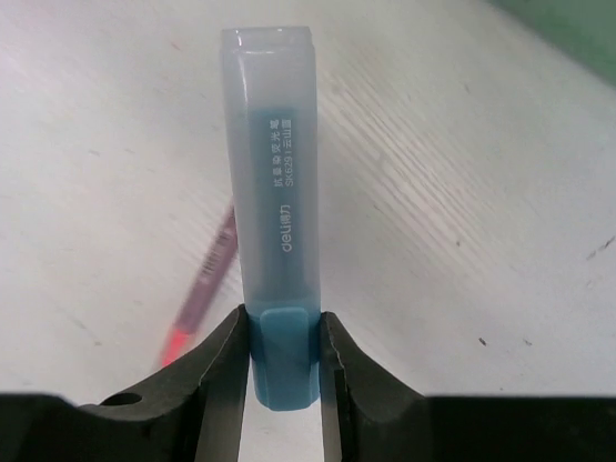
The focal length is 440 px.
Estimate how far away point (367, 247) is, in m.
0.215
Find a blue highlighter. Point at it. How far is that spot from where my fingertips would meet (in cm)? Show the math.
Where the fingertips would meet: at (285, 321), depth ≈ 14.9 cm
Blue highlighter: at (276, 222), depth ≈ 12.2 cm
Ahead = object depth - fingertip depth = 12.2 - 14.9 = -2.7 cm
Right of the fingertips ≈ -0.1 cm
Down from the fingertips ≈ -3.1 cm
Straight-line distance = √(ahead² + right² + down²) = √((-2.7)² + (-0.1)² + (-3.1)²) = 4.1 cm
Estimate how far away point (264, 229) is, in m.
0.123
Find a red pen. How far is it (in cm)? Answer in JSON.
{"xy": [204, 283], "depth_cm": 22.5}
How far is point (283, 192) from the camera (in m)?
0.120
